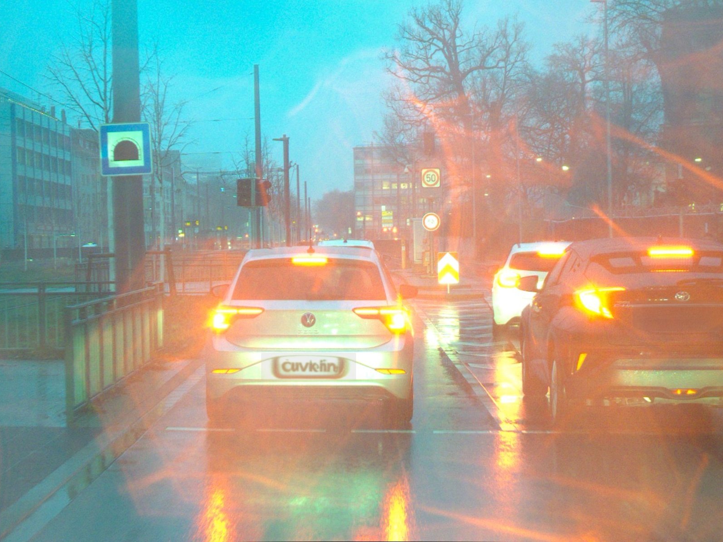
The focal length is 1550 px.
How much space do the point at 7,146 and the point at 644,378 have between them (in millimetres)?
9057

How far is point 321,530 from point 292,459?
1.96 ft

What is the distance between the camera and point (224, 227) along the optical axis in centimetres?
1796

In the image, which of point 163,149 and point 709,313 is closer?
point 709,313

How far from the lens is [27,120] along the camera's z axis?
17651 millimetres

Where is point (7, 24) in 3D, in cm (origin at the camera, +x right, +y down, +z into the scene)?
(-400, -277, 1748)

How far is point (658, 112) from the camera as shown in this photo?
1125cm

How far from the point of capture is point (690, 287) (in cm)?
1128

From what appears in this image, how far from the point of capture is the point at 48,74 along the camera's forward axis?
1770 cm

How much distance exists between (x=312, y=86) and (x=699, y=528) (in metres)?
8.41

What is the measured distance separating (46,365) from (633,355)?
8.73 m

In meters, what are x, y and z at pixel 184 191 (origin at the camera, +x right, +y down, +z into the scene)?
(-2.05, -0.92, 17.93)

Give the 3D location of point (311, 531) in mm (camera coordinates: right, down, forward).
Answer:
(-386, 1984, 11887)

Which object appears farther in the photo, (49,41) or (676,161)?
(49,41)

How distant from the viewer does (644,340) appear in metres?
11.3

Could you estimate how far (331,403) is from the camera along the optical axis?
12.0m

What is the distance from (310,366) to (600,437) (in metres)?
2.29

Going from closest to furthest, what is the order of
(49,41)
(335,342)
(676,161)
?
(676,161) → (335,342) → (49,41)

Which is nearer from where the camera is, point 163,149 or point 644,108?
point 644,108

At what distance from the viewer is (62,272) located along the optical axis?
699 inches

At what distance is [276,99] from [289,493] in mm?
7019

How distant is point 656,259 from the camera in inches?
447

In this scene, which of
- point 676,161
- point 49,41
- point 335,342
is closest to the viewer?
point 676,161
